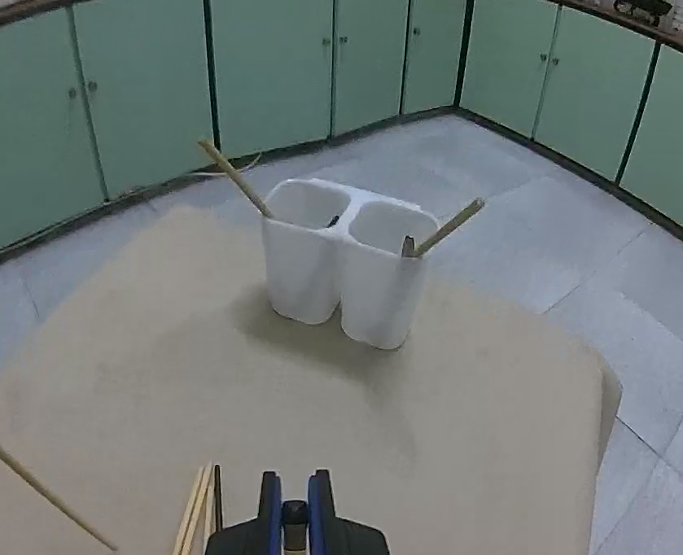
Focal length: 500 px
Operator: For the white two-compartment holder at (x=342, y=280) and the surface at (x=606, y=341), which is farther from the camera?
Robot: surface at (x=606, y=341)
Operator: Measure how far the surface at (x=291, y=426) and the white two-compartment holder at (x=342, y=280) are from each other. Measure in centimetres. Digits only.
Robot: 13.5
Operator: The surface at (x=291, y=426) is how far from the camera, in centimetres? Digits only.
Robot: 40.4
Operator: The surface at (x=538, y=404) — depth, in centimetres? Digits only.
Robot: 44.2
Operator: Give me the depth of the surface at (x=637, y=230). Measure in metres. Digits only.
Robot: 1.827
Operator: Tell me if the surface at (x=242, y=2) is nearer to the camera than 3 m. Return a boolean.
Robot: true
